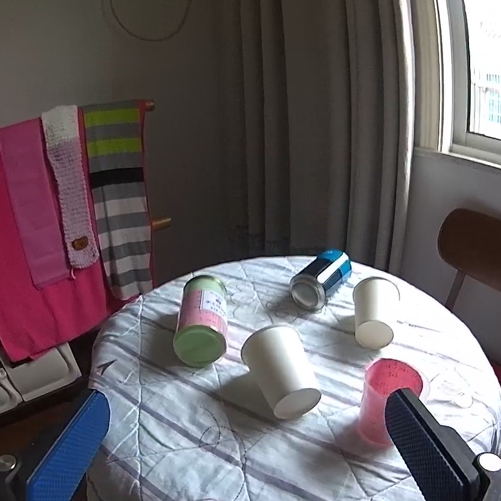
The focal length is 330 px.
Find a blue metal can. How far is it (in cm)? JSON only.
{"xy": [323, 277], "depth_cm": 49.2}
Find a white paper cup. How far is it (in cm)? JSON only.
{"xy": [274, 357], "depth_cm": 33.7}
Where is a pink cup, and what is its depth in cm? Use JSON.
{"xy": [386, 374], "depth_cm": 30.8}
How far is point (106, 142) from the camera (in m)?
0.97
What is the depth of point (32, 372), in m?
1.06
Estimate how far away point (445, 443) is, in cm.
7.1
